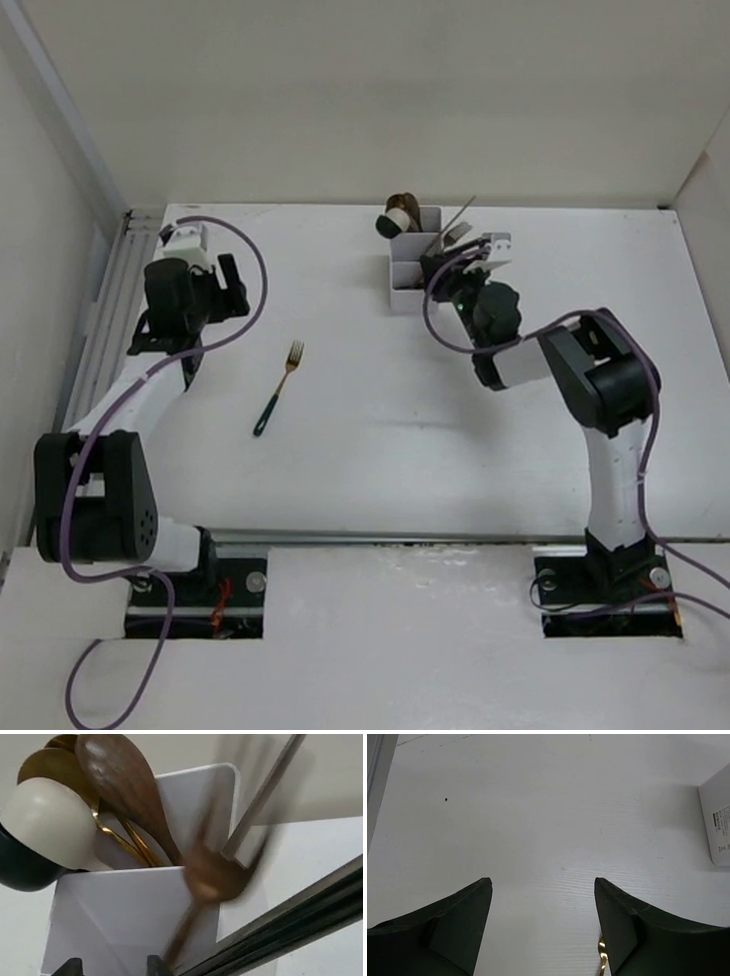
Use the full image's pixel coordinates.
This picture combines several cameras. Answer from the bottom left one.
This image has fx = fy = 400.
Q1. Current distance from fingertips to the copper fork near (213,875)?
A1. 0.054 metres.

